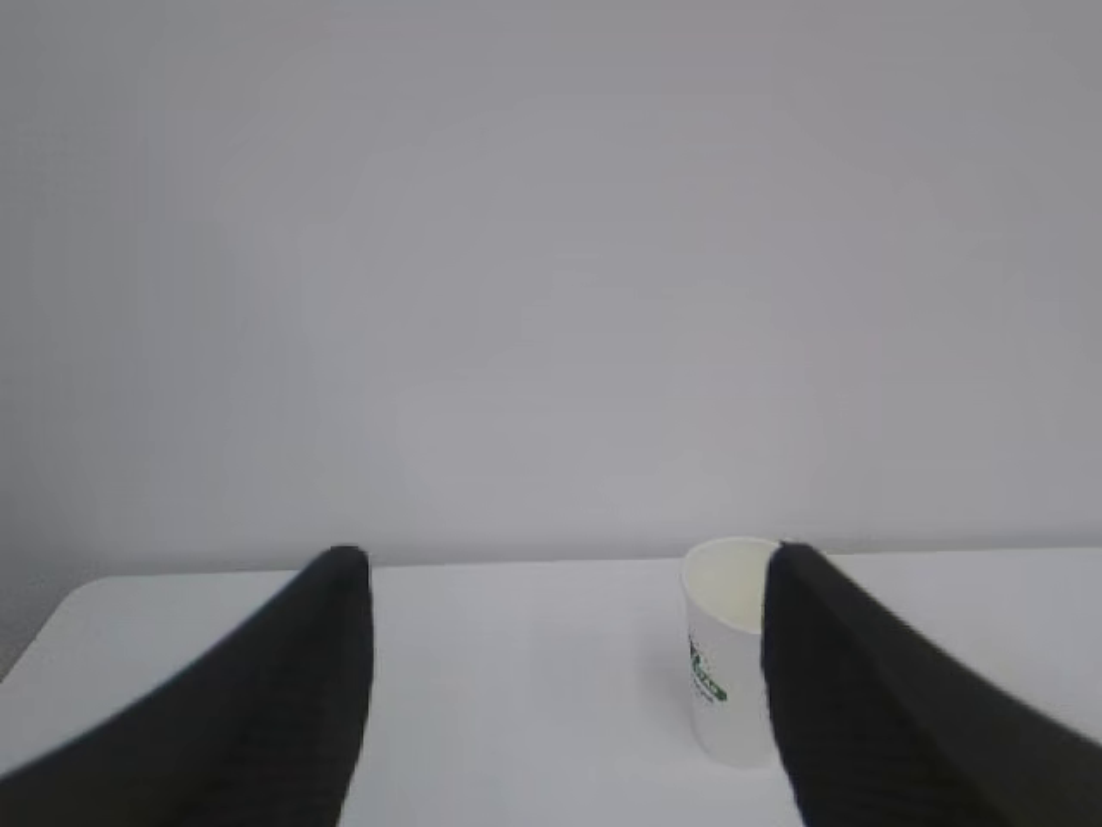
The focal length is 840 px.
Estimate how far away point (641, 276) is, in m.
0.612
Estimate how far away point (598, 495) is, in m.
0.700
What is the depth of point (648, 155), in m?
0.572
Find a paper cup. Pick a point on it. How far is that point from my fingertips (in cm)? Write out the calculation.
Where the fingertips would meet: at (567, 609), depth ≈ 12.0 cm
Paper cup: at (727, 645), depth ≈ 46.6 cm
Ahead = object depth − fingertip depth = 46.6 − 12.0 = 34.6 cm
Right of the fingertips ≈ 9.4 cm
Down from the fingertips ≈ 11.1 cm
Total distance = √(ahead² + right² + down²) = √(34.6² + 9.4² + 11.1²) = 37.5 cm
